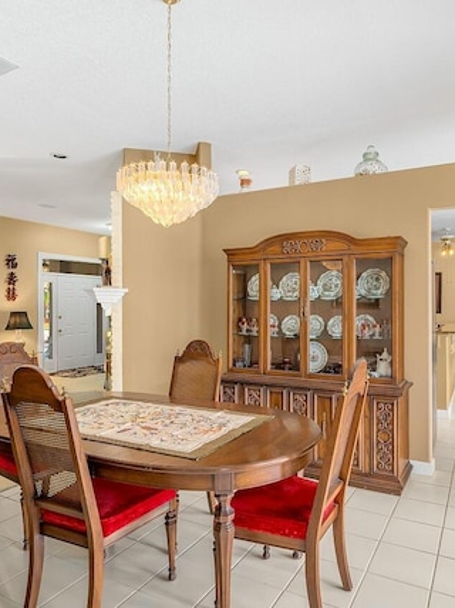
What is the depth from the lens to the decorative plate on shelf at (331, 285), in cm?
348.4
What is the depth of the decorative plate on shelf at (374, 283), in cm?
340.8
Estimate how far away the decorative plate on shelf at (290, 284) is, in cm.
364.3
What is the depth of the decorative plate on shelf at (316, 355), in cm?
351.2
